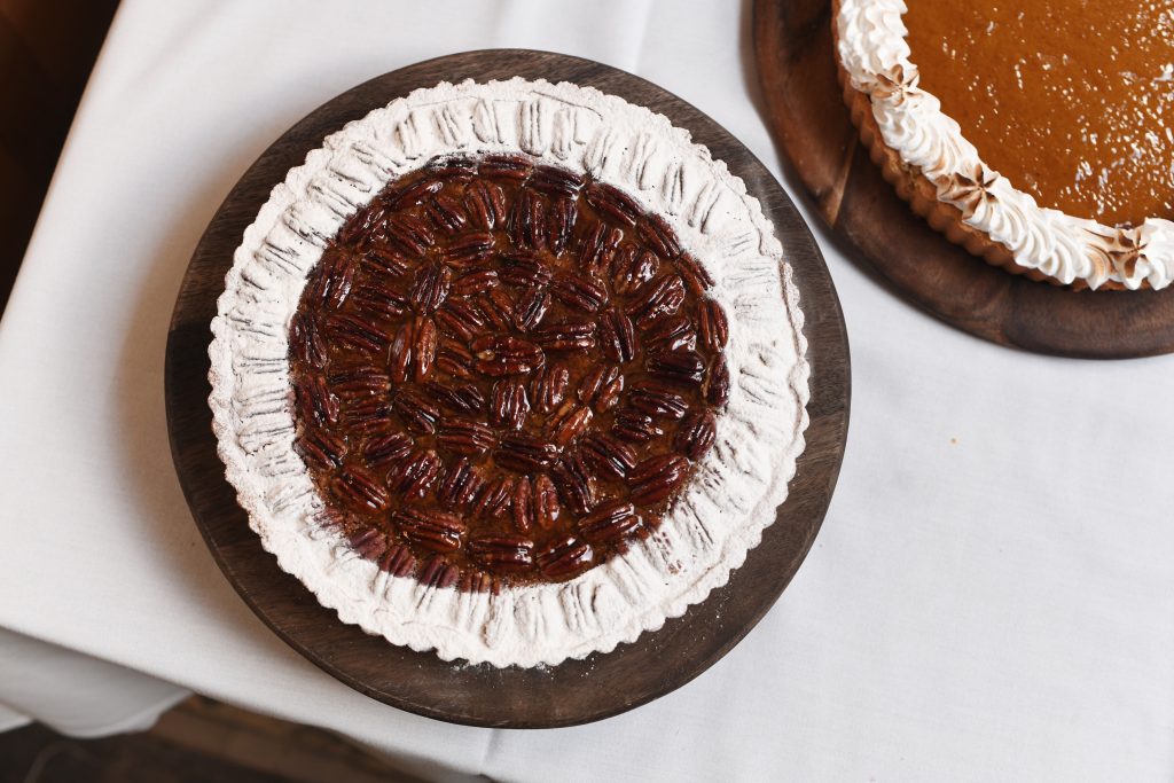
Tell me the distance from the viewpoint to the wooden serving platter @ (429, 671).
A) 62.1 in
B) 35.1 in
C) 19.9 in
Answer:
C) 19.9 in
Distance of the pecan pie @ (510, 372) from camera < 40 in?
A) No
B) Yes
Answer:
B) Yes
Please compute the straight-line distance between the wooden serving platter @ (429, 671) and the pecan pie @ (510, 372).
A) 7.8 in
B) 5.4 in
Answer:
B) 5.4 in
The pie crust @ (717, 478) and the spot at pixel (6, 95): distance?
A) 18.2 in
B) 9.3 in
Answer:
A) 18.2 in
